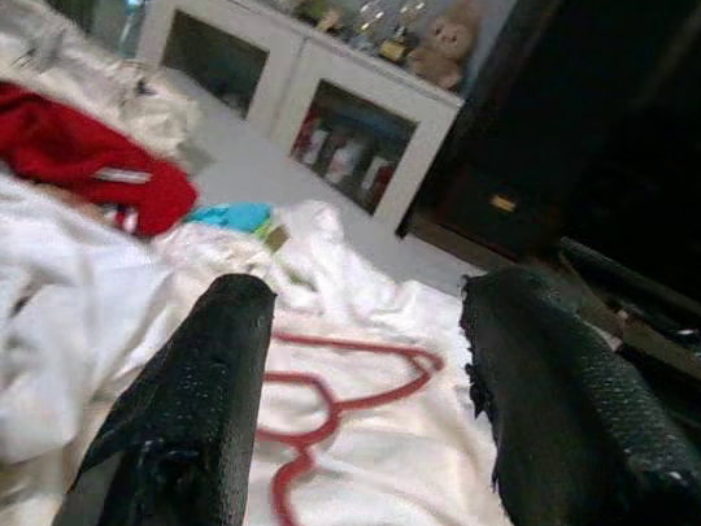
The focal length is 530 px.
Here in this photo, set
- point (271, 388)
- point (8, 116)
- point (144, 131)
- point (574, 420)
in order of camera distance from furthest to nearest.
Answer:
point (144, 131) → point (8, 116) → point (271, 388) → point (574, 420)

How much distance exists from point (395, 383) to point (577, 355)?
33.6cm

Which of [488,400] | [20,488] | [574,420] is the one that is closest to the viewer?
[574,420]

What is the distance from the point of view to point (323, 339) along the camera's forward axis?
0.416 meters

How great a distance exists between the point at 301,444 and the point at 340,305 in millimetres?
193

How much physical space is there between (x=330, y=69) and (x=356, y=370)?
974 millimetres

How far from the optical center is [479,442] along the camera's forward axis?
1.167 feet

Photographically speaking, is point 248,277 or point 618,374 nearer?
point 618,374

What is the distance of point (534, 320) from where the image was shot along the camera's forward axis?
0.082m

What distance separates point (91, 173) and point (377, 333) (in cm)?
27.9

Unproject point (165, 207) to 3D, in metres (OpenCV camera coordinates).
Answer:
(-0.171, -0.051, 0.474)

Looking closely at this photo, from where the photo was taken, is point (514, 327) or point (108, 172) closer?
point (514, 327)

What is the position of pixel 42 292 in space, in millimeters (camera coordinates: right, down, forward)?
(-156, 15, 258)

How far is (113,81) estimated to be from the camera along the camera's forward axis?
1.722 feet

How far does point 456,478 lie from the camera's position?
306 mm

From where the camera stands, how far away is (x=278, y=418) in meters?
0.304

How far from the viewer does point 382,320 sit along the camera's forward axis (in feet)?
1.585

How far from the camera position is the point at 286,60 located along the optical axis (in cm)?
122.0

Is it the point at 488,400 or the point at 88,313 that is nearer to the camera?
the point at 488,400

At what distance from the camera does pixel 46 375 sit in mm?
223

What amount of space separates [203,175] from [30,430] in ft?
1.652

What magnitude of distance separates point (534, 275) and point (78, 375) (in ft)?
0.689

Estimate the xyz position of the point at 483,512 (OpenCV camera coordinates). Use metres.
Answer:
(0.074, 0.138, 0.298)
